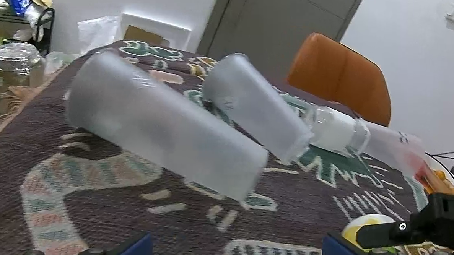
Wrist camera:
### The frosted plastic cup at (114, 100) width in mm? Roughly is fine.
About 66 mm, judging by the image.

### Between the patterned cloth at (49, 186) and the frosted plastic cup at (114, 100), how far is it in mm? Roughly is fine.
approx 91 mm

### Which of the frosted plastic cup at (114, 100) and the patterned cloth is the camera farther from?
The frosted plastic cup is farther.

